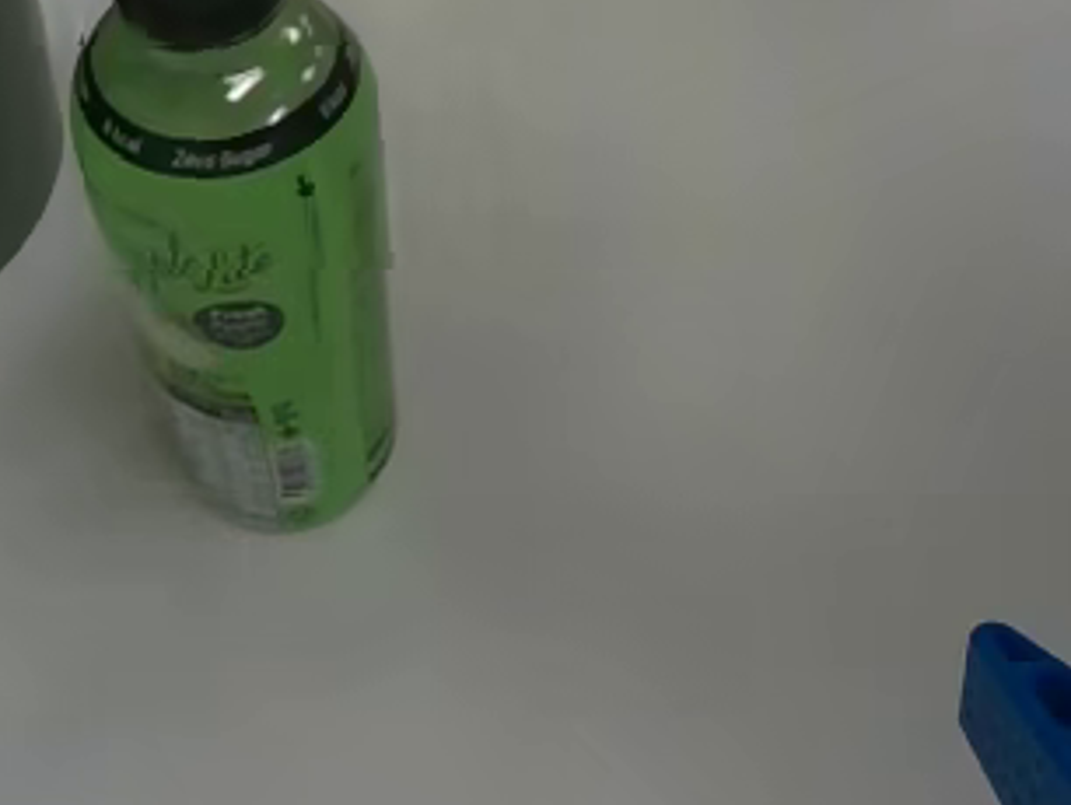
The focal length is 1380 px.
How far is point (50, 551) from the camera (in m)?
0.39
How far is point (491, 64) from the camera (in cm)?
49.5
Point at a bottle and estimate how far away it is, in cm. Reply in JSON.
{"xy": [232, 148], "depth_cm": 25.8}
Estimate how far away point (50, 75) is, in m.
0.45
